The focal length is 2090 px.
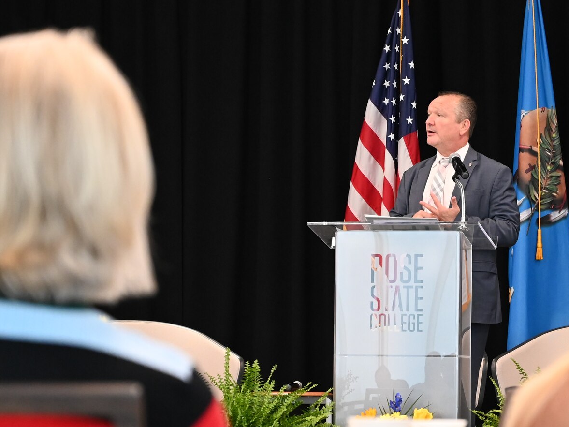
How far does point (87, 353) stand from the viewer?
1958 mm

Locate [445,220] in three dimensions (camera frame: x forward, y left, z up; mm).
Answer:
(8175, -631, -28)

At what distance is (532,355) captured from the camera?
7.17 metres

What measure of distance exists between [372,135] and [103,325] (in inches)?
387

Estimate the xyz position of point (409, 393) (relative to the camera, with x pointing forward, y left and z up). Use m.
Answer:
(6.93, -0.41, -0.60)

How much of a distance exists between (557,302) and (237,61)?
2671 mm

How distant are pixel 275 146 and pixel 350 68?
2.15ft

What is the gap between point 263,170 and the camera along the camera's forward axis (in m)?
12.6

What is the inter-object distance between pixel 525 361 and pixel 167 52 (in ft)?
20.1

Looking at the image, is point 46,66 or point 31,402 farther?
point 46,66

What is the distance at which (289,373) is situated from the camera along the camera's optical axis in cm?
1250

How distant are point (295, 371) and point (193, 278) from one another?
3.09 feet

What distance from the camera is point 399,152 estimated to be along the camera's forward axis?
11.8 metres

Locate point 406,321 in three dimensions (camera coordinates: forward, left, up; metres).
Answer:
(6.95, -0.41, -0.36)

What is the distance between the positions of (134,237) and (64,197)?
11 cm

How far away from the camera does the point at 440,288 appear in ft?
22.7

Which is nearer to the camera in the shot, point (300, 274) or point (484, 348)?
point (484, 348)

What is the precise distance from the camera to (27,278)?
2014 mm

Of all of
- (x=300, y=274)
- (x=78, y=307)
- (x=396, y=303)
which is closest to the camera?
(x=78, y=307)

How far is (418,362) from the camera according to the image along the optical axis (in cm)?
694

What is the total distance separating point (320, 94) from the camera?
41.6ft

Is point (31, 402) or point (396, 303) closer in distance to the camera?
point (31, 402)

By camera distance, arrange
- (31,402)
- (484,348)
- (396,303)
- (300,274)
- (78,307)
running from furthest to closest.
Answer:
1. (300,274)
2. (484,348)
3. (396,303)
4. (78,307)
5. (31,402)
